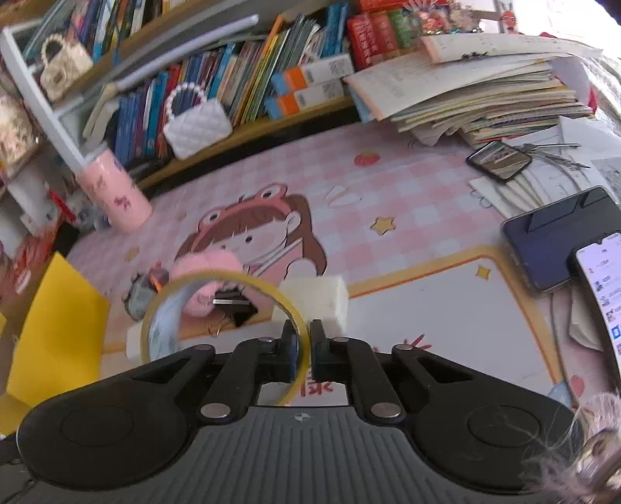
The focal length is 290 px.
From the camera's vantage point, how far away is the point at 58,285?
276mm

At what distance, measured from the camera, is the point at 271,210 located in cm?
37.5

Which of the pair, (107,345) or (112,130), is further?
(112,130)

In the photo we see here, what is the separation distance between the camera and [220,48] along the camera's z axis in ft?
1.460

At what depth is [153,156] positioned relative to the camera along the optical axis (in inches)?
23.11

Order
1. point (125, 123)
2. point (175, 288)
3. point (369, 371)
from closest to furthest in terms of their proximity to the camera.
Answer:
1. point (369, 371)
2. point (175, 288)
3. point (125, 123)

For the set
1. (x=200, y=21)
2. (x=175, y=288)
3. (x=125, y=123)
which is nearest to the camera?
(x=175, y=288)

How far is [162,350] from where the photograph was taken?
0.435 feet

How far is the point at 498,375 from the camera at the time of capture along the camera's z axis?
0.501 feet

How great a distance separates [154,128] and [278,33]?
1.109 feet

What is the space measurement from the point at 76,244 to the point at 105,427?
843 mm

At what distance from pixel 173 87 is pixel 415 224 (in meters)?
0.544

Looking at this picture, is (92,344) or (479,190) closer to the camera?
(479,190)

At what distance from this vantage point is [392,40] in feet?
1.535

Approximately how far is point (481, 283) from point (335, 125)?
417mm

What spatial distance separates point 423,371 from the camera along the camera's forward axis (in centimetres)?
6.9

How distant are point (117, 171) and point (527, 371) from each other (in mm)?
629

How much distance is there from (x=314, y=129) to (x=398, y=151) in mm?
211

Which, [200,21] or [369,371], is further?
[200,21]

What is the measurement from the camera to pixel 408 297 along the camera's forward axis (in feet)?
0.731

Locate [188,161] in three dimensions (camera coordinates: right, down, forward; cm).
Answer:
(-22.8, -19.6, 53.9)

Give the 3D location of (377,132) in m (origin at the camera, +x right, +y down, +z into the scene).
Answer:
(0.125, -0.201, 0.424)

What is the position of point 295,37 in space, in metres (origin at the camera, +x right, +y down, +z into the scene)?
(-0.007, -0.420, 0.436)
